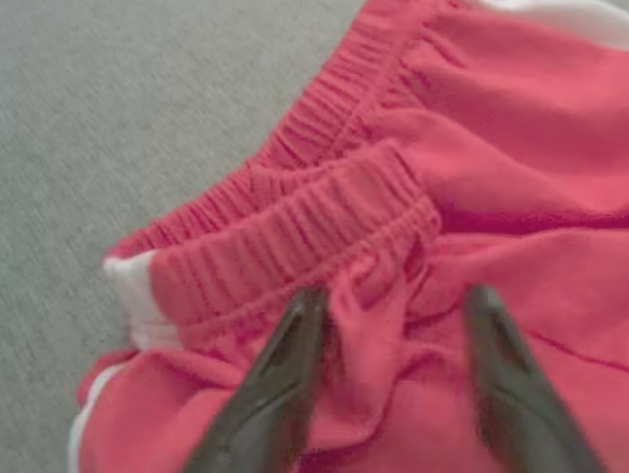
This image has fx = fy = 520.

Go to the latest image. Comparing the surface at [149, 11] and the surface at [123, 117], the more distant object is the surface at [149, 11].
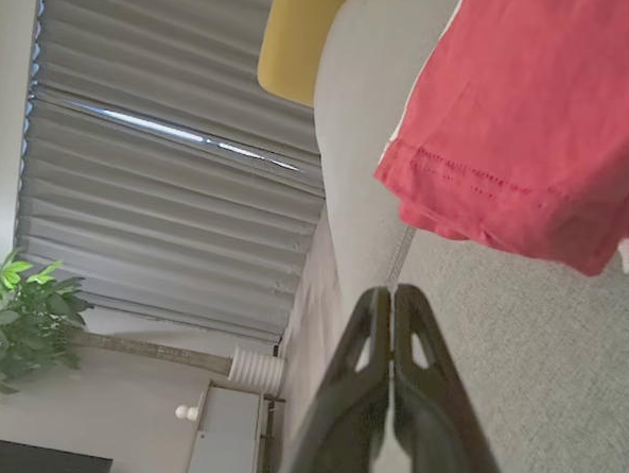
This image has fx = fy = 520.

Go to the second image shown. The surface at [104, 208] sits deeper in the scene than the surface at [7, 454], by 119.0 cm.
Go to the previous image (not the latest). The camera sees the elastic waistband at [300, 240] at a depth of 12.5 cm.
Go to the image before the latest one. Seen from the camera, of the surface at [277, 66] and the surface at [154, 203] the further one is the surface at [277, 66].
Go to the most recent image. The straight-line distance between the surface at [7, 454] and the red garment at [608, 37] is 329.1 cm.
